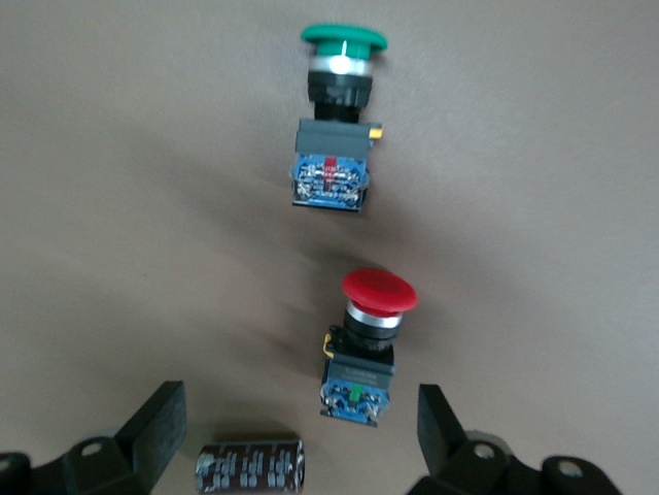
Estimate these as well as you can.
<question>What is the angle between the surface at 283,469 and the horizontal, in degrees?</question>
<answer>42</answer>
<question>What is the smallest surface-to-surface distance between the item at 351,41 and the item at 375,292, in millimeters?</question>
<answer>99</answer>
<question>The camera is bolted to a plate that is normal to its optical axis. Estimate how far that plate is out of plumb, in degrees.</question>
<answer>75</answer>
